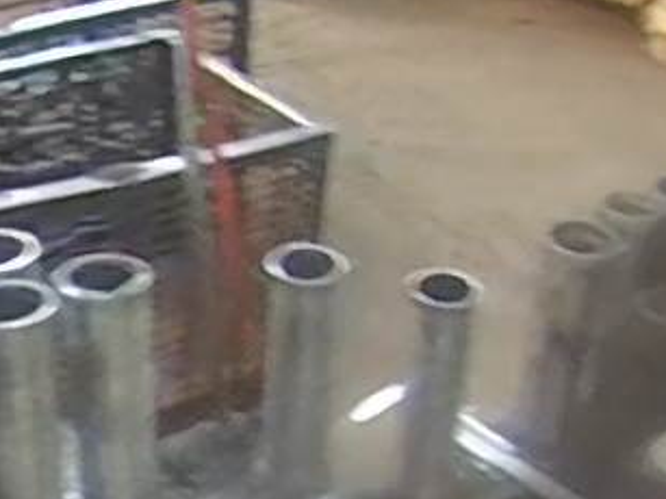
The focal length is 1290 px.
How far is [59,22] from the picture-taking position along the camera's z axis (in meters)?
2.499

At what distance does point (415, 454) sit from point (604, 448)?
188mm

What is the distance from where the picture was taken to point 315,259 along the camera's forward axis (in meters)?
0.867

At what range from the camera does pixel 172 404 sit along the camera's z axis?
2.148 meters

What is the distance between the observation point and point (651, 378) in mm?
980

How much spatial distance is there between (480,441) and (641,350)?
0.152m

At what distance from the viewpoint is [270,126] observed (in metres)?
2.146

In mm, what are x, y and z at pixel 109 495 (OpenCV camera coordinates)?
(-136, 150, 786)

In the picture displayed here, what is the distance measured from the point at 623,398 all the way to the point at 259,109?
124.6cm

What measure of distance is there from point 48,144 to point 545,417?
5.283 feet

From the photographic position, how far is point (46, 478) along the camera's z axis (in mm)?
752

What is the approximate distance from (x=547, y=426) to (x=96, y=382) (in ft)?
1.477

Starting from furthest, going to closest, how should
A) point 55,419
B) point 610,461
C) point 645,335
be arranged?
1. point 610,461
2. point 645,335
3. point 55,419

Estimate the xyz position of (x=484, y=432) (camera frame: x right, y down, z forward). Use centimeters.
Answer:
(12.3, 14.8, 103.9)

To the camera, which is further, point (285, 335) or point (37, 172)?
point (37, 172)

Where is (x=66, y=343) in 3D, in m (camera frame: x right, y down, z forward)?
(-0.152, 0.054, 0.735)

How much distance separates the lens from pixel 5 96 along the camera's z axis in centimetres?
238.5

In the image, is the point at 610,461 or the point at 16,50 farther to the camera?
the point at 16,50

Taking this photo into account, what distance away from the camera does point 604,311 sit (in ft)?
3.197

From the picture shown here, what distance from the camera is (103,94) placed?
2.403m

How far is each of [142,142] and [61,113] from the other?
15.9 centimetres

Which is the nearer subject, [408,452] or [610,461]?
[408,452]

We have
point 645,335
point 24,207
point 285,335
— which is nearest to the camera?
point 285,335
